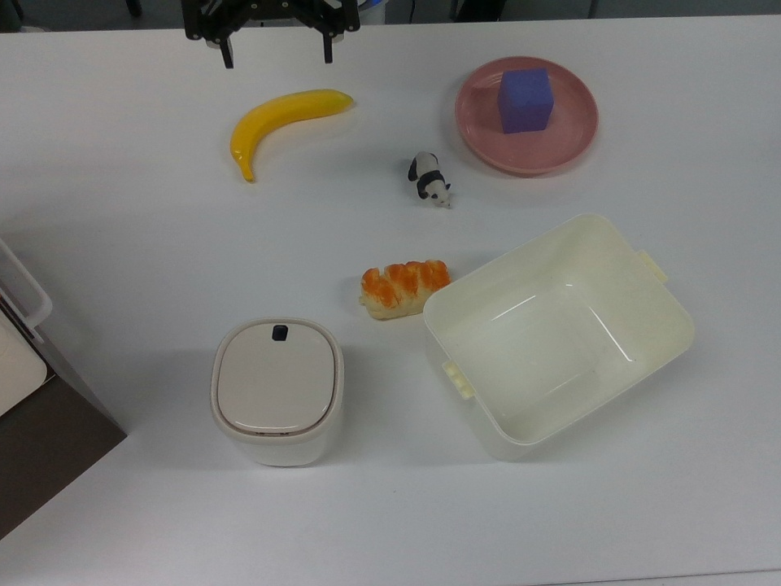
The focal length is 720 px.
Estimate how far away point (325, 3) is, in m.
0.637
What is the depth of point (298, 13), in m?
0.608
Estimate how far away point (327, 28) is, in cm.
63.6
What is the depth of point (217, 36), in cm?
63.0
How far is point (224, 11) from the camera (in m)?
0.616
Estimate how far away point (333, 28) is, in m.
0.637
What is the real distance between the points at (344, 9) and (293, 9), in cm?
4.5
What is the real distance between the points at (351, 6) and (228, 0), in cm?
10.2
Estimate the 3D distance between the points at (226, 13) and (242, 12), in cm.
2.3
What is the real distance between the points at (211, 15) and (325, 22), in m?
0.101
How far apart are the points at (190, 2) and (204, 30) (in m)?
0.041
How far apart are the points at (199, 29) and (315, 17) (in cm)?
10.0
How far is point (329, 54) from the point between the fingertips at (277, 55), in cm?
5.1
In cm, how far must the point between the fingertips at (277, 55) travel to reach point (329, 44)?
5.7
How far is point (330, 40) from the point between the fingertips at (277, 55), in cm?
5.7
